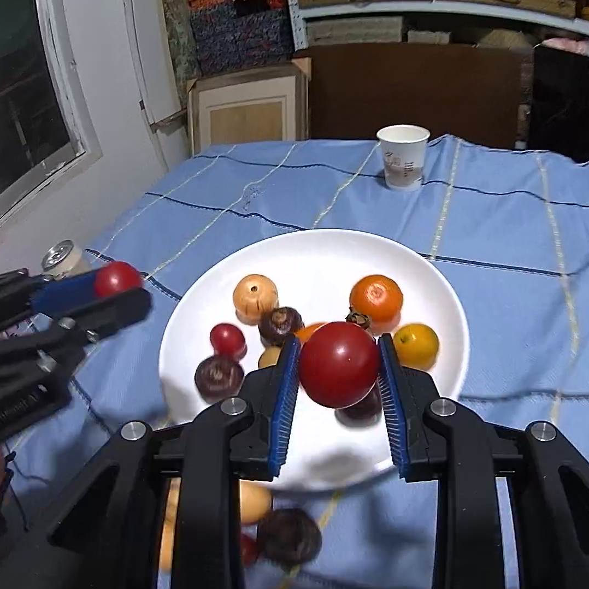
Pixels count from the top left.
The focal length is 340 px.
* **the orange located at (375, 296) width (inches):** 1.7
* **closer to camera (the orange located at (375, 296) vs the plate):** orange
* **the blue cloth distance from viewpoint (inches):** 12.0
